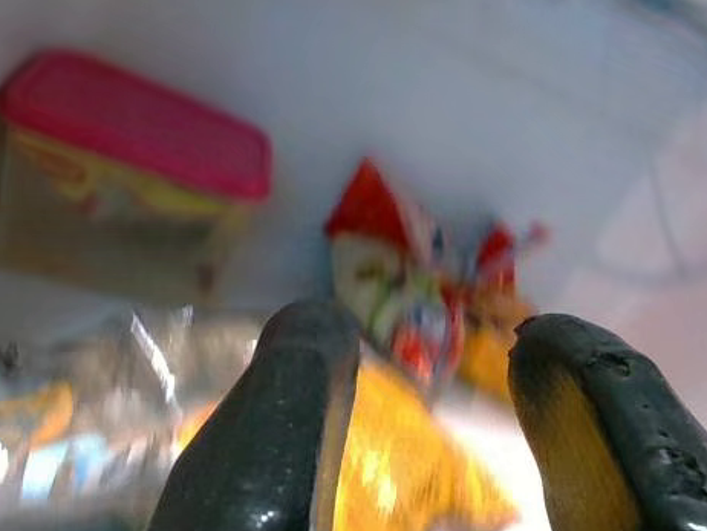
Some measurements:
the yellow bag at [390, 487] z-depth ... 0.16 metres
the red-lidded tub at [130, 166] depth from viewpoint ... 0.21 metres
pixel [530, 377] or pixel [348, 176] in front ... pixel [530, 377]
farther one between pixel [660, 473] and pixel [646, 242] ... pixel [646, 242]
